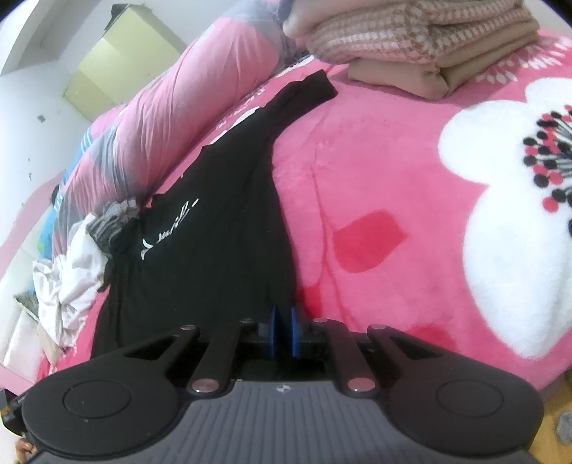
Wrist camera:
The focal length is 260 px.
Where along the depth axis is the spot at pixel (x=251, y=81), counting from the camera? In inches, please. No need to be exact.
Around 26 in
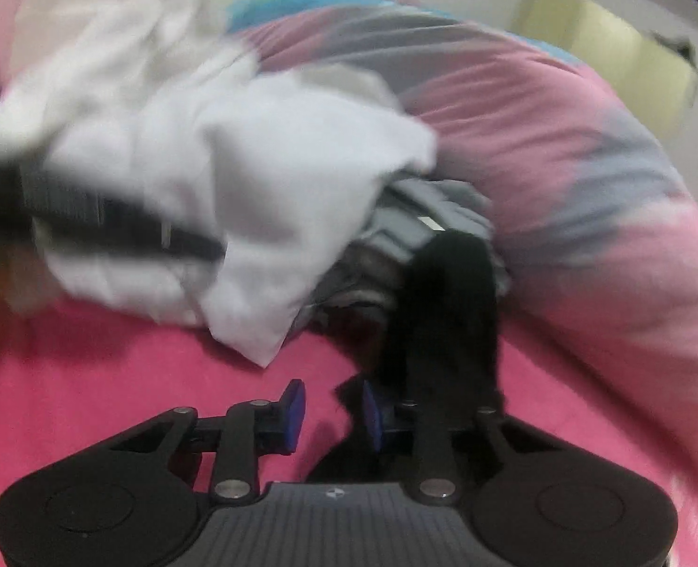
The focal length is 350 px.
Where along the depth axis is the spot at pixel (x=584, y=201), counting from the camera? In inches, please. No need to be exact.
Around 10 in
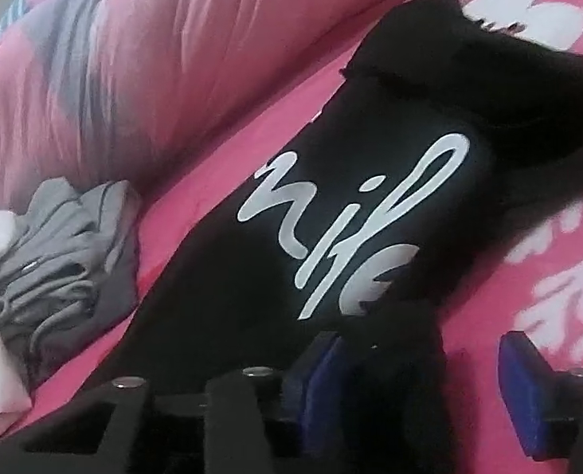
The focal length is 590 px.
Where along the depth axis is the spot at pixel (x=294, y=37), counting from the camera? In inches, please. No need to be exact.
Around 24 in
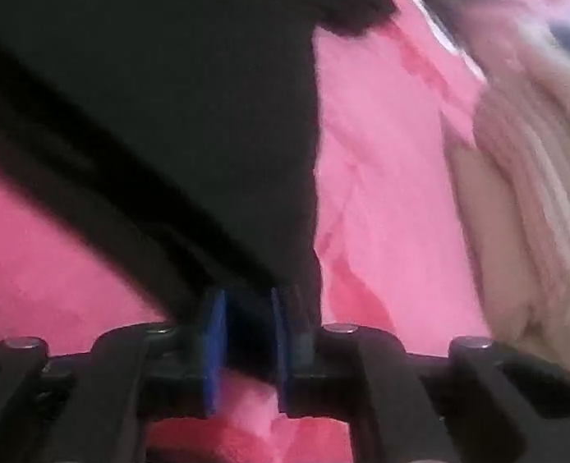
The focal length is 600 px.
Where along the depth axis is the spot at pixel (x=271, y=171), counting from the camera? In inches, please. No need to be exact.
Around 9 in
